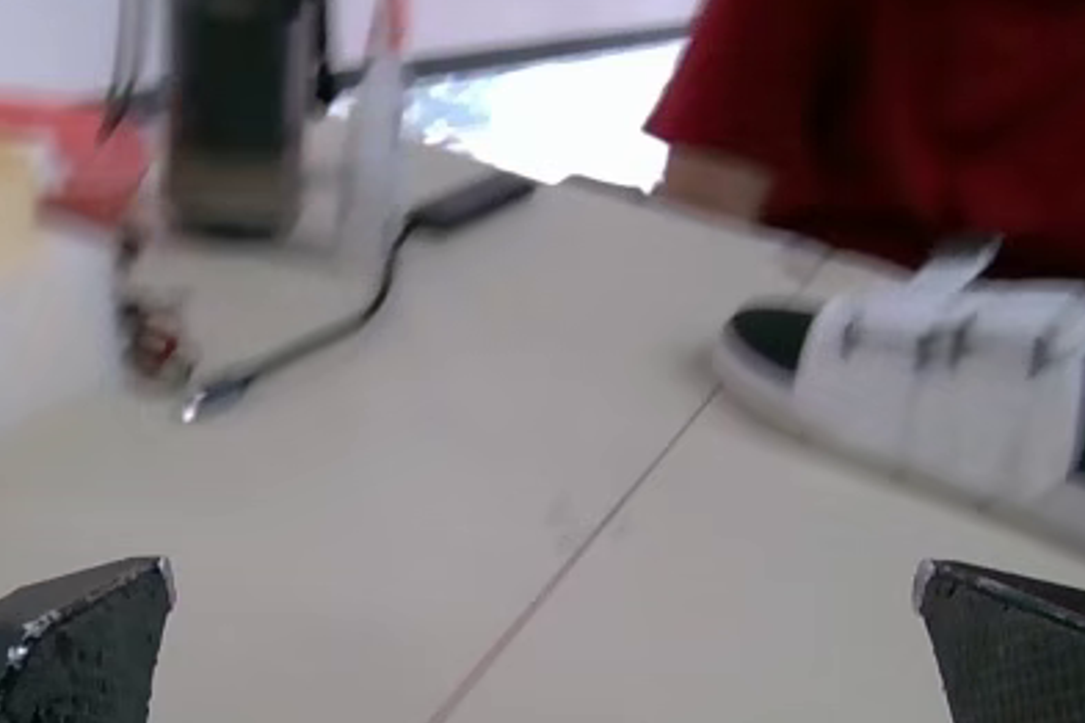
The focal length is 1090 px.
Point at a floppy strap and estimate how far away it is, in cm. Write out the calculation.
Position in the image: (948, 376)
Endpoints: (919, 473), (990, 284)
Size in pixels = √((990 − 919)² + (473 − 284)²) = 202 px
Physical size ≈ 7.6 cm
Distance = focal length × physical size ÷ size in pixels = 1090 × 7.6 ÷ 202 = 41.0 cm
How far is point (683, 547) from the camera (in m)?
0.367
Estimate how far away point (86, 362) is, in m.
0.405
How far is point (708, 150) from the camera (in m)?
0.834
